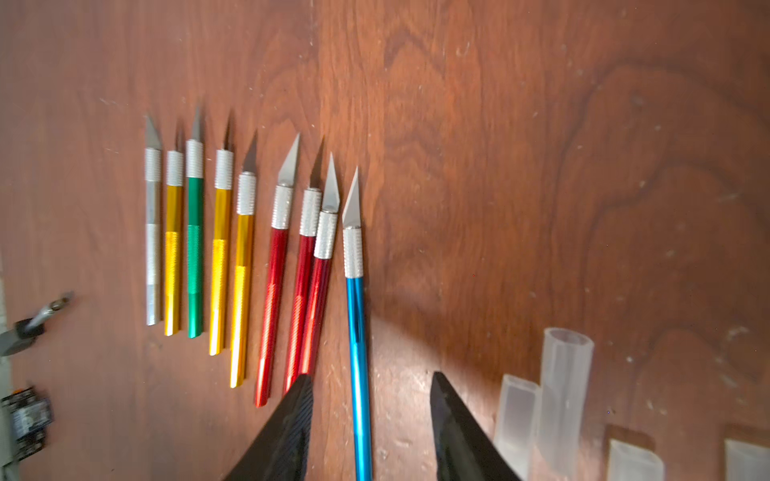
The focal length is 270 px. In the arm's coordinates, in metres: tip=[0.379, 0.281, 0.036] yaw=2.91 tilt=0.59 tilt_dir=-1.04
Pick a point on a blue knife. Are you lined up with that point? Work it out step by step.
Blue knife: at (355, 317)
Spot straight below the gripper: (397, 357)
Error right in the image ≈ -0.019 m
Error up in the image ≈ 0.015 m
Image right, in the arm's axes = (cos(yaw), sin(yaw)) = (cos(2.91), sin(2.91)) = (-0.973, 0.230)
Image up, in the arm's axes = (-sin(yaw), cos(yaw)) = (-0.230, -0.973)
Move = error right × image right + error up × image up = -0.019 × (-0.973, 0.230) + 0.015 × (-0.230, -0.973) = (0.015, -0.019) m
New position = tip + move = (0.379, 0.281) + (0.015, -0.019) = (0.394, 0.262) m
Distance to move = √(0.015² + (-0.019)²) = 0.024 m
Lined up (within 0.02 m)? 0.024 ≥ 0.02, so no
